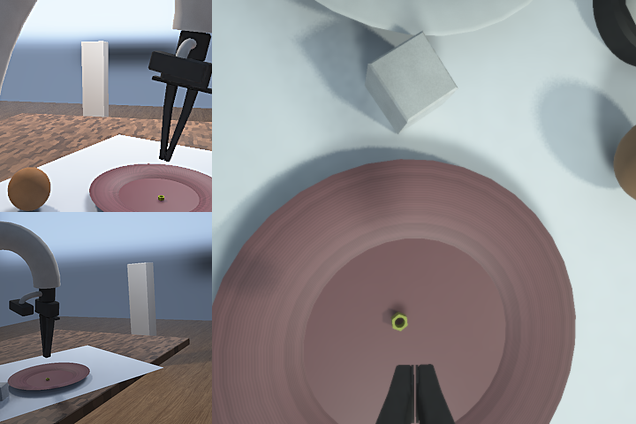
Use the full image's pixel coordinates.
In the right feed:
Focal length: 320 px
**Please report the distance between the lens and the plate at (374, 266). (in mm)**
209mm.

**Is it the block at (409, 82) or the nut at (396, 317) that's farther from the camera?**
The nut.

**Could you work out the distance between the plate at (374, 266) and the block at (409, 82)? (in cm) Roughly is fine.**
11cm.

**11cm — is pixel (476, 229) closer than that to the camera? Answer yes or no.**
No.

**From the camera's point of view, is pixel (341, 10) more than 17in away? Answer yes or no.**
No.

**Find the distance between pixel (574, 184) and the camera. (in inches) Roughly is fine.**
10in.

